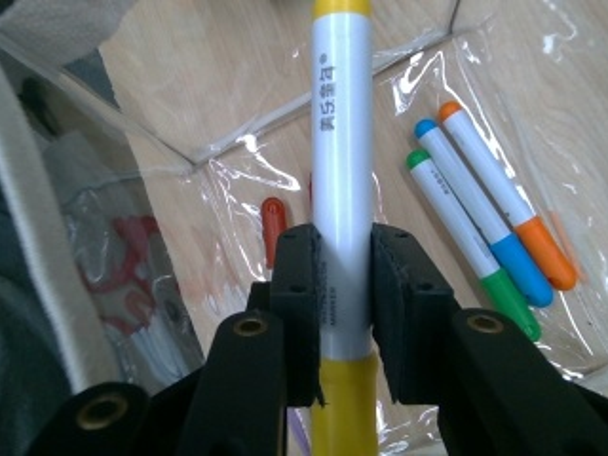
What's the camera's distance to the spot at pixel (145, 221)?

The spot at pixel (145, 221) lies at roughly 11.9 inches from the camera.

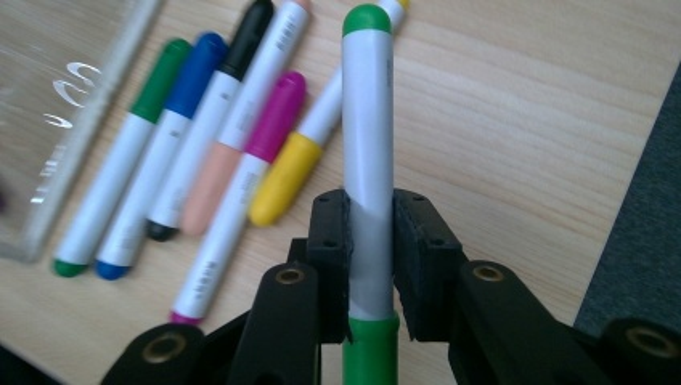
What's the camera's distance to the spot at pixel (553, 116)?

The spot at pixel (553, 116) lies at roughly 6.6 inches from the camera.

